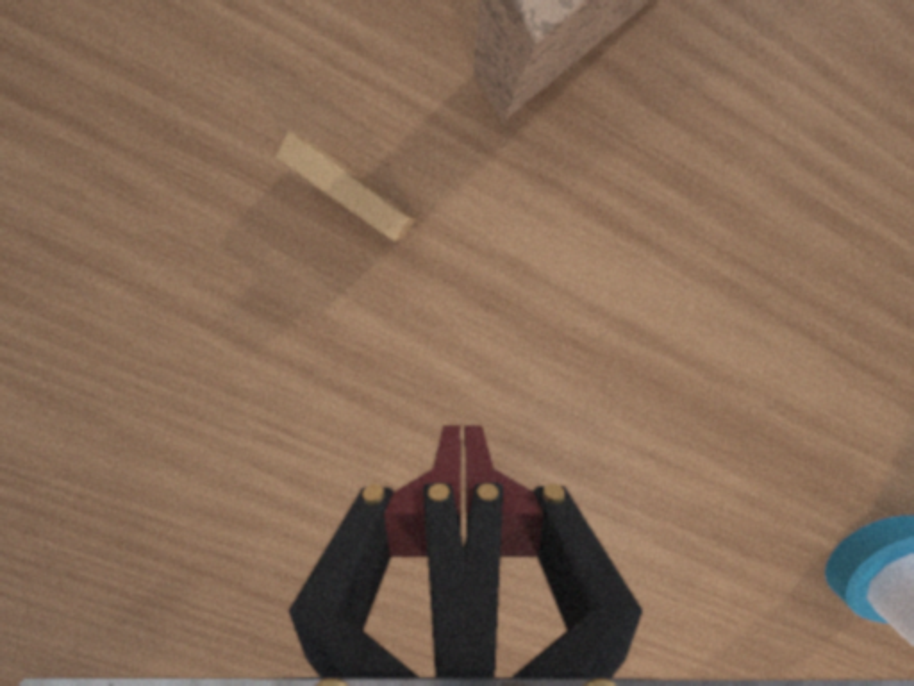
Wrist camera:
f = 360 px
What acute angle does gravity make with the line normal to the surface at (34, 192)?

~0°

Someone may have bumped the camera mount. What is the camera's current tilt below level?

~71°

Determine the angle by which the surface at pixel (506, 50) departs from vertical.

~0°

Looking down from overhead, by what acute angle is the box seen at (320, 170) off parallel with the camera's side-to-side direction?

~35°

